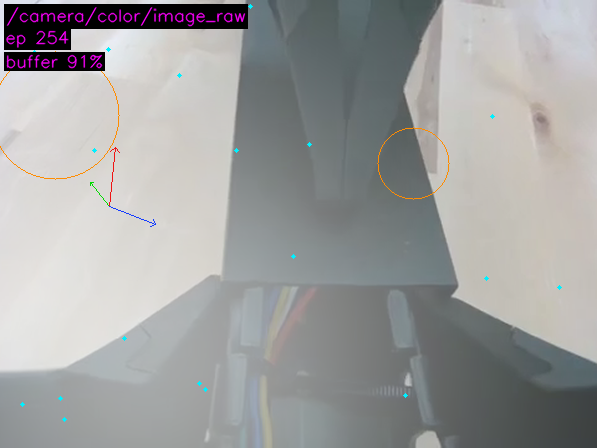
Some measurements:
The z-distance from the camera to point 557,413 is 0.05 metres.
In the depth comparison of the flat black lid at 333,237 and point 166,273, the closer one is the flat black lid at 333,237.
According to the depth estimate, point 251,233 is 0.10 metres from the camera.
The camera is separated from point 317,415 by 0.10 metres.
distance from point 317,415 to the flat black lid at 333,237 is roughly 0.04 metres
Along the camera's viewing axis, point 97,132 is 0.17 metres out.
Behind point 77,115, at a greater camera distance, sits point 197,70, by 0.03 metres.
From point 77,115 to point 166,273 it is 0.09 metres.
